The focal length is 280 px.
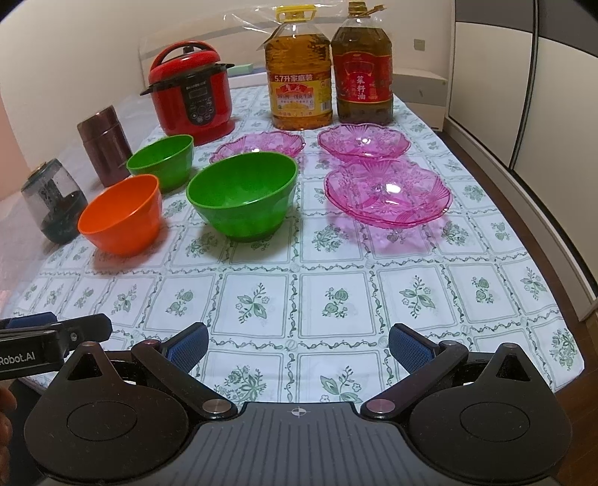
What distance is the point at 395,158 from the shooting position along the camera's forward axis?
425 millimetres

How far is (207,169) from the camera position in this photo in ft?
1.235

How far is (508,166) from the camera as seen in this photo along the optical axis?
1171 millimetres

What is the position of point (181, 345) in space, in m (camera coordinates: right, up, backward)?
(-0.045, -0.035, -0.099)

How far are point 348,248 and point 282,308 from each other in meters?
0.114

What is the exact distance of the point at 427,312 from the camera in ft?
0.854

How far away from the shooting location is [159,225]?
1.267 ft

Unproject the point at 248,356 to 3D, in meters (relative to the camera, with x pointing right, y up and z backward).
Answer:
(-0.045, -0.093, -0.245)

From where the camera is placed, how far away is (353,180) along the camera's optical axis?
0.416 meters

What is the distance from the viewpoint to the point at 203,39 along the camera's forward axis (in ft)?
4.692

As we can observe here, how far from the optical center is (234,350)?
0.815 feet

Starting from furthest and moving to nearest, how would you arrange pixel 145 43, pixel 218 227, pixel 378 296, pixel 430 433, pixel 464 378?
pixel 145 43 > pixel 218 227 > pixel 378 296 > pixel 464 378 > pixel 430 433

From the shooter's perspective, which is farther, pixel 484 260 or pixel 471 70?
pixel 471 70

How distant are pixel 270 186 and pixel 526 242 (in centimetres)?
124.7

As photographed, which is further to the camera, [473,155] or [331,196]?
[473,155]

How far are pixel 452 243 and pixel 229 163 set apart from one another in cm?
33.7

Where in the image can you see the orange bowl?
(120, 215)

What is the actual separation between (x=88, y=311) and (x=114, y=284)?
5.6 centimetres
